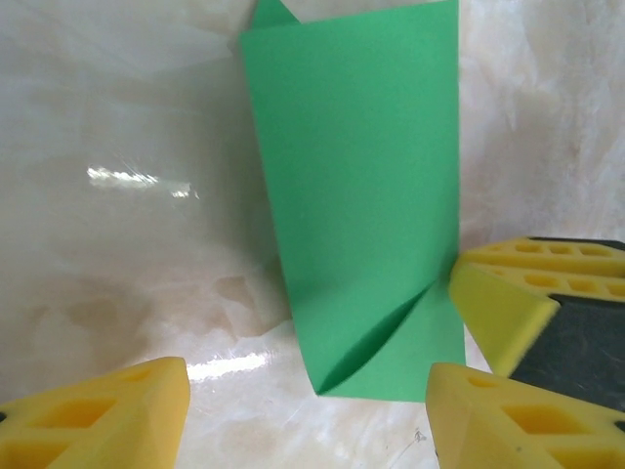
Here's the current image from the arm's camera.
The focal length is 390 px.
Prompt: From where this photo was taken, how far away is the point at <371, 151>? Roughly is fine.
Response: 12 centimetres.

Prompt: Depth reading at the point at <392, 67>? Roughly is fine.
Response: 11 centimetres.

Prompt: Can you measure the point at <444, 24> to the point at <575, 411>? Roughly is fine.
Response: 12 centimetres.

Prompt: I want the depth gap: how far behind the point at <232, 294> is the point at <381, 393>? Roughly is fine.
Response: 4 centimetres.

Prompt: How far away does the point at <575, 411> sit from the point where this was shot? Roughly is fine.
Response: 7 centimetres.

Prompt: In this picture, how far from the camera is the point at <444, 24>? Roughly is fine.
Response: 13 centimetres.

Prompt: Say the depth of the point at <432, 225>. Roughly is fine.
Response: 14 centimetres.

